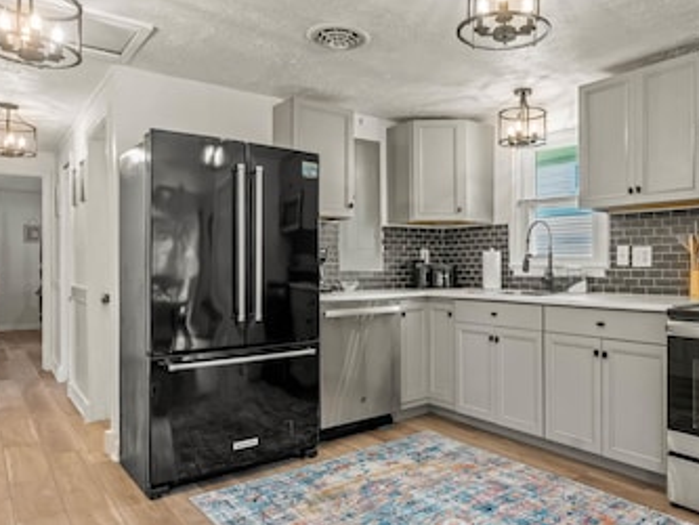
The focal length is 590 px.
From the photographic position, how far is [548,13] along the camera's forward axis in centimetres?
269

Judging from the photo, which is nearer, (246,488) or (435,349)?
(246,488)

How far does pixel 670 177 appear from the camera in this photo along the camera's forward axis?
2.92m

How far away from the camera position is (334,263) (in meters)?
4.66

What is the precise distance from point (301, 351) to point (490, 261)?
72.5 inches

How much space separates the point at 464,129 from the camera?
14.8ft

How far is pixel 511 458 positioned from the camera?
10.8 ft

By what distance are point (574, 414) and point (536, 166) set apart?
6.77 feet

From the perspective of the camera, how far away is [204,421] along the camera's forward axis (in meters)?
3.19

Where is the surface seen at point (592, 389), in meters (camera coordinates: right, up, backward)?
(1.35, -0.70, -3.05)

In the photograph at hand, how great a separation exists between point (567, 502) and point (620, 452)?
0.48 metres

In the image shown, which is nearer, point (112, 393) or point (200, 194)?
point (200, 194)

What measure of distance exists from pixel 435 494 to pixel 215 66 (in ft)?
8.95

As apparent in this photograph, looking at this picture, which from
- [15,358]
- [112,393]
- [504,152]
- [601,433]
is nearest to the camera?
[601,433]

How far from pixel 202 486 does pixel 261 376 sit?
2.04 feet

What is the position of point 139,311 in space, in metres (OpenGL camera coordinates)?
(-1.05, -0.26, -3.24)

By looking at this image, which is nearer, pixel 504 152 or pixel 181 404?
pixel 181 404

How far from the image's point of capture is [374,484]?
9.98 feet

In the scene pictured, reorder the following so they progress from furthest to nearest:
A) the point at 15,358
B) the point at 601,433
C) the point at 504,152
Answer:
1. the point at 15,358
2. the point at 504,152
3. the point at 601,433

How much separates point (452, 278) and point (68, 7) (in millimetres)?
3245

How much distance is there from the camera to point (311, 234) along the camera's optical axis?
356 centimetres

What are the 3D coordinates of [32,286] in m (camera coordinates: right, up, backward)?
(-5.15, -0.42, -10.74)

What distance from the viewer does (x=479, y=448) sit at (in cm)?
352
